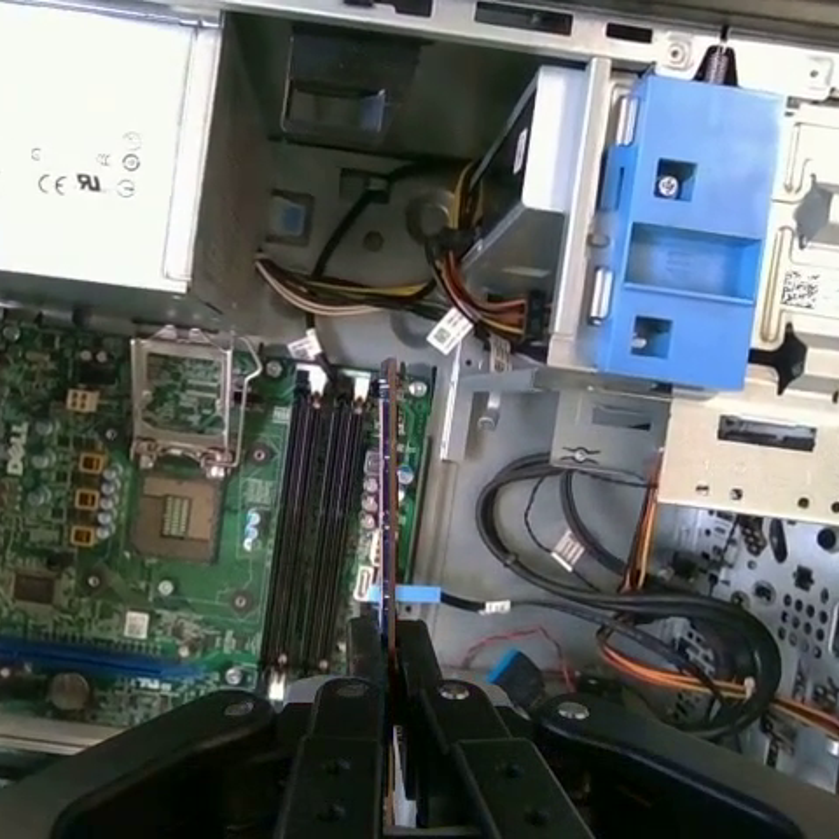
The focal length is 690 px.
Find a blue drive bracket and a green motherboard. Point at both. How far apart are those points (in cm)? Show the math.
Blue drive bracket: pixel (686, 191), depth: about 19.0 cm
Green motherboard: pixel (119, 546), depth: about 34.8 cm
Difference in the image plane: about 24.2 cm
Depth difference = 34.8 - 19.0 = 15.8 cm
Distance = sqrt(difference in the image plane^2 + depth difference^2) = sqrt(24.2^2 + 15.8^2) = 28.9 cm
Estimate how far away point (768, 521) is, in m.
0.303
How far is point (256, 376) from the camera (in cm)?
34.4
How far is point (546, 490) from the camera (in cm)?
36.1
